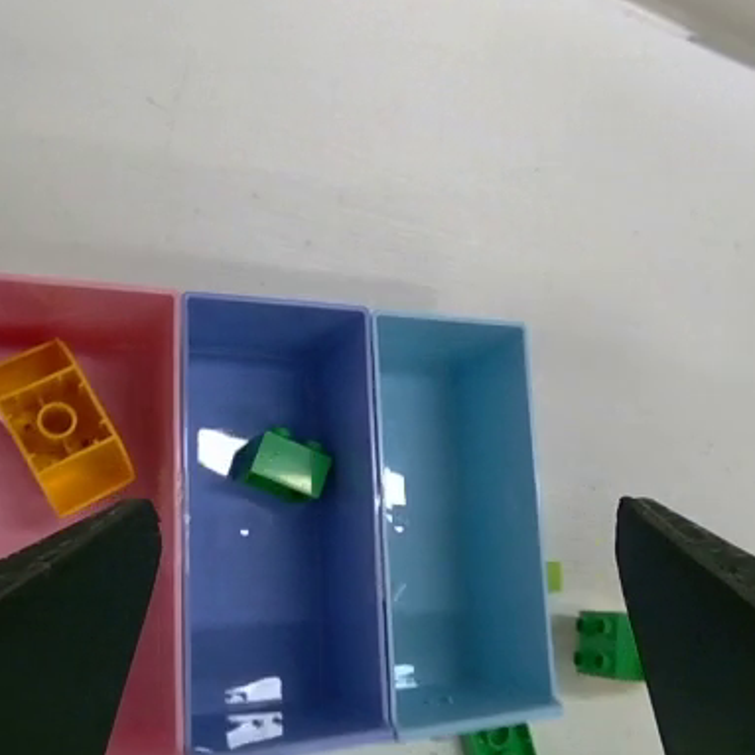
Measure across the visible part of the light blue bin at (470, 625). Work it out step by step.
Physical size ≈ 16.7 cm
Edge pixels: (445, 320), (476, 729)
Size in the image = √((476 - 445)² + (729 - 320)²) = 410 px
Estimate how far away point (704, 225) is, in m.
0.507
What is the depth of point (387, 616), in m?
0.293
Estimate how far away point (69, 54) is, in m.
0.353
